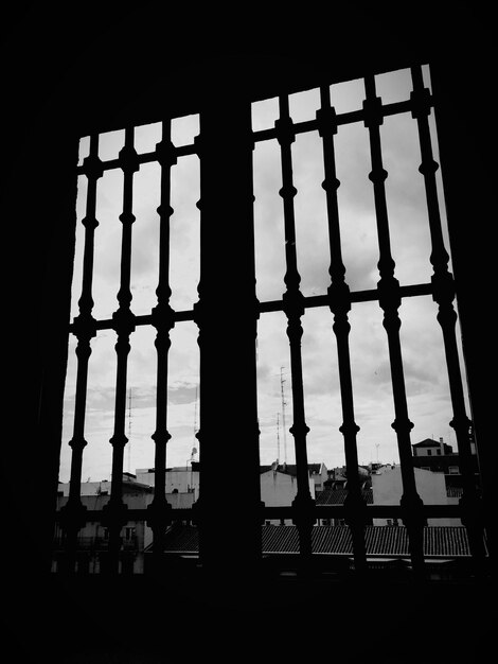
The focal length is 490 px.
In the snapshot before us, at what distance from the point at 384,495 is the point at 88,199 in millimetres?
19904

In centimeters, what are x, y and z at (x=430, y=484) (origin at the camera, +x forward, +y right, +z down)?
(1697, 633, 529)

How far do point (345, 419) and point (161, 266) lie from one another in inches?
50.3

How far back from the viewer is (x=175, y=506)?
19250 mm

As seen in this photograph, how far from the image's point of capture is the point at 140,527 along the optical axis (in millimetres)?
21641

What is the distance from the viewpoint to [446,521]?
29.9 meters

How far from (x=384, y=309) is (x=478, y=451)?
0.74 meters

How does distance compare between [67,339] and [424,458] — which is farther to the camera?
[424,458]

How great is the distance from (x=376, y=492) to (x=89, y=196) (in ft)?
64.3

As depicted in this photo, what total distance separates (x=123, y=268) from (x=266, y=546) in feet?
71.4

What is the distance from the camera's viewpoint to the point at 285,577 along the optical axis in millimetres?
2098

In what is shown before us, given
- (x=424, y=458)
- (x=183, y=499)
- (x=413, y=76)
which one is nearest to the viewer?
(x=413, y=76)

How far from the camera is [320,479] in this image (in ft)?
113

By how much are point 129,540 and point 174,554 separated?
2186 centimetres

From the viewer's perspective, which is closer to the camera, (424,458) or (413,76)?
(413,76)

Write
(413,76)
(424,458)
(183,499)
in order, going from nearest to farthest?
(413,76) → (183,499) → (424,458)

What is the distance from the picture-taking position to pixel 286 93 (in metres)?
2.77

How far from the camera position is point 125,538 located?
2225 centimetres

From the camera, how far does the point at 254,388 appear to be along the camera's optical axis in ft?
7.75

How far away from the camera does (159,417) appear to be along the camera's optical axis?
245cm

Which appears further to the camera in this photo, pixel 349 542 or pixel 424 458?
pixel 424 458

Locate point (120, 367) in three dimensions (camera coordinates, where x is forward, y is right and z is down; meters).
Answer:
(2.58, -0.68, 0.19)

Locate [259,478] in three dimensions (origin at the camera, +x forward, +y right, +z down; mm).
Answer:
(2271, 47, 684)
